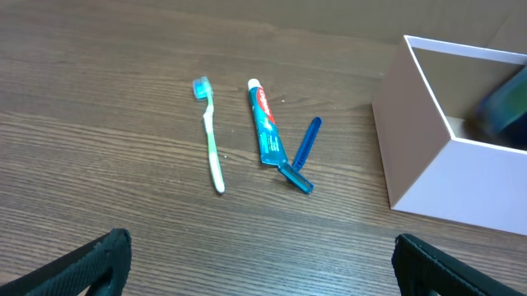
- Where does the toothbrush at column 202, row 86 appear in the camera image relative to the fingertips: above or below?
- Above
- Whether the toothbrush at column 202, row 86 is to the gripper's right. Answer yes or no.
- No
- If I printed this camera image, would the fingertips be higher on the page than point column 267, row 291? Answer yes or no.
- Yes
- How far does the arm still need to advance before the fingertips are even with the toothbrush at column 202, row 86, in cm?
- 29.8 centimetres
